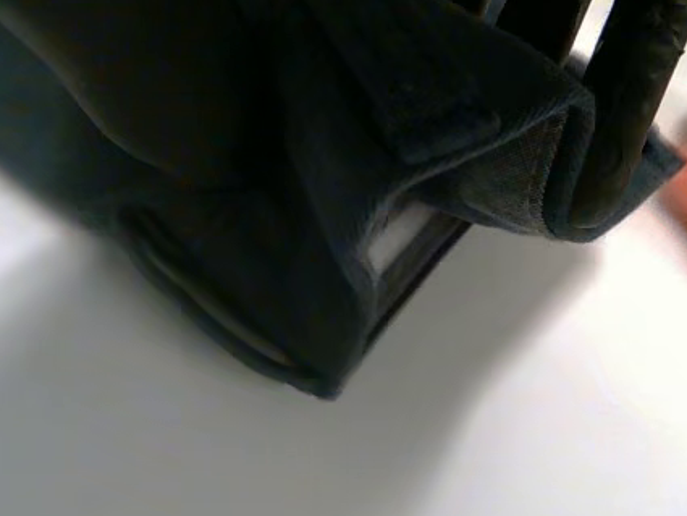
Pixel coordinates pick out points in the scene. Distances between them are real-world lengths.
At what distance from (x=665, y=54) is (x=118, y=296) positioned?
0.114 meters

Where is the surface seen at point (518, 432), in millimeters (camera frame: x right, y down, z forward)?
(42, 42, 156)

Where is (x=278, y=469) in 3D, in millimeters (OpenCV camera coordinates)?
(-12, 40, 126)

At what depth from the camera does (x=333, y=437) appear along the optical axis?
13.5 centimetres

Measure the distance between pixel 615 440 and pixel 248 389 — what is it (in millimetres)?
99

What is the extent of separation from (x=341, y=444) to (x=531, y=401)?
56 millimetres

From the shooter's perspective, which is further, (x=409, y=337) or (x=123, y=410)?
(x=409, y=337)

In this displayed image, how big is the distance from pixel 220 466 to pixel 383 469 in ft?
0.112

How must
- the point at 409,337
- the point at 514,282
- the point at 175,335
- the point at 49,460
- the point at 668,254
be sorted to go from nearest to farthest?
the point at 49,460
the point at 175,335
the point at 409,337
the point at 514,282
the point at 668,254

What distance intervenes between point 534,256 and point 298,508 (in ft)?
0.373

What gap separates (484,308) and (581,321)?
3.8cm

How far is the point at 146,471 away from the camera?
0.380ft

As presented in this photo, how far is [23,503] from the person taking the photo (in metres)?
0.106

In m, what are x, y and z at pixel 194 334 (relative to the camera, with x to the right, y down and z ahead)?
(-0.031, 0.016, 0.136)

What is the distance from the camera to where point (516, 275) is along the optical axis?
192 millimetres

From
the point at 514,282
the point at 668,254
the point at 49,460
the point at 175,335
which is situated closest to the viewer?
the point at 49,460

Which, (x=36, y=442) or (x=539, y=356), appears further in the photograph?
(x=539, y=356)

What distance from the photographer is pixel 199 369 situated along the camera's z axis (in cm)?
13.1

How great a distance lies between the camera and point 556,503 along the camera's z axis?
0.148 meters

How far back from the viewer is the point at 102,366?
0.124 meters

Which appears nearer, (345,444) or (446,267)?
(345,444)

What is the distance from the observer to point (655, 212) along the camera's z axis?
0.813 feet

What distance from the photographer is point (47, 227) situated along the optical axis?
0.445 feet
